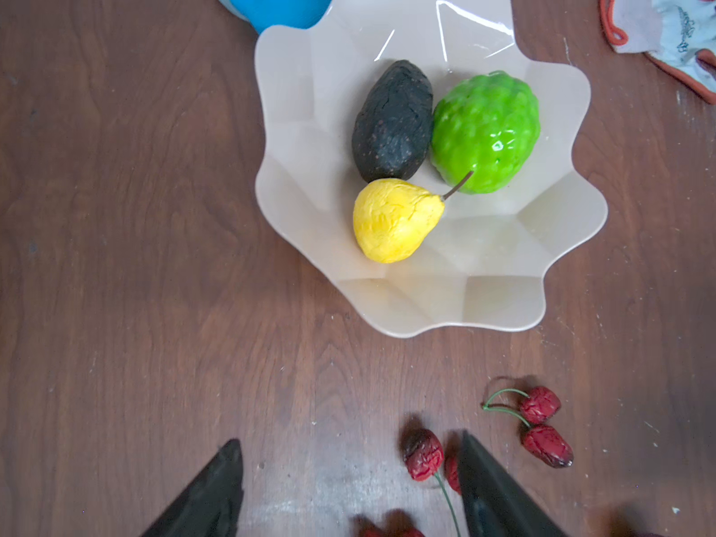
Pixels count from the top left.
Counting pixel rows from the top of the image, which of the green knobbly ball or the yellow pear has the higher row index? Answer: the yellow pear
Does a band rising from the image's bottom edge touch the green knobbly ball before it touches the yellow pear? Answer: no
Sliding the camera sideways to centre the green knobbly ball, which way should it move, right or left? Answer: right
